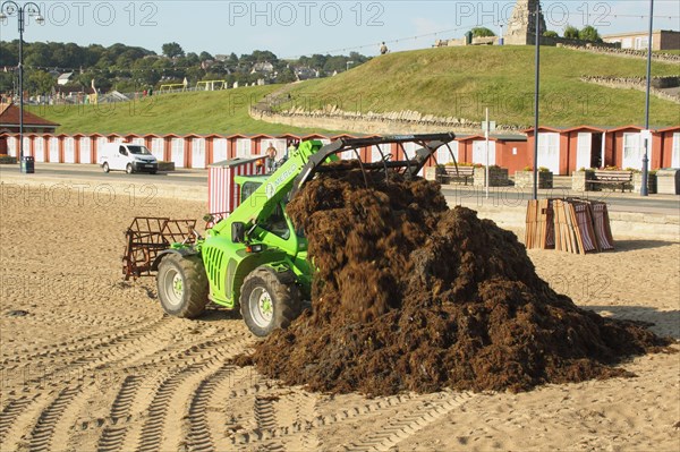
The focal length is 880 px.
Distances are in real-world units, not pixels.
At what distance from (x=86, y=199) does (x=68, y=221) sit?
23.0 feet

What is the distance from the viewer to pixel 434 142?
12.5 m

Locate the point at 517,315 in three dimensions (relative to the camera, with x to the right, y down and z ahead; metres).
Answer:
(2.03, 1.03, 10.05)

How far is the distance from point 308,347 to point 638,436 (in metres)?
3.86

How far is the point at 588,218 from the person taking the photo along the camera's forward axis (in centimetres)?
1998

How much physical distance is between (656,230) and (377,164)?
13154 mm

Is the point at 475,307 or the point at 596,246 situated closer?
the point at 475,307

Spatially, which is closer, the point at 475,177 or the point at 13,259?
the point at 13,259

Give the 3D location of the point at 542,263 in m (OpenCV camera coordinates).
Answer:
(4.24, 0.78, 18.34)

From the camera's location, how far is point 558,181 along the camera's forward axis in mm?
42344

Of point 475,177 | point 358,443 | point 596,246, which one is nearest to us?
point 358,443

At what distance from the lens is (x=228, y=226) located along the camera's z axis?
1260 centimetres

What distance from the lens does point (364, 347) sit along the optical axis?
383 inches

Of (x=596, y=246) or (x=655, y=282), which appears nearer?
(x=655, y=282)

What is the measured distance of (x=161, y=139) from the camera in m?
61.6

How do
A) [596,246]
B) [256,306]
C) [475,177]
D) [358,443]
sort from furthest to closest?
[475,177] > [596,246] > [256,306] > [358,443]

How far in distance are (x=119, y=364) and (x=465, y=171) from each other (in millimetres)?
32648

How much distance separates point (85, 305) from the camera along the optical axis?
14.1 meters

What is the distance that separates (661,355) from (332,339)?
4.04m

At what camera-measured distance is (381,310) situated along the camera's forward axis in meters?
10.0

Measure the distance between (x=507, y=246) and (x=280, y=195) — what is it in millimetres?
3071

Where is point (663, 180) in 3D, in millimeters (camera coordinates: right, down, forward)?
(13663, -1914, 37000)

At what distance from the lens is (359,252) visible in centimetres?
1020
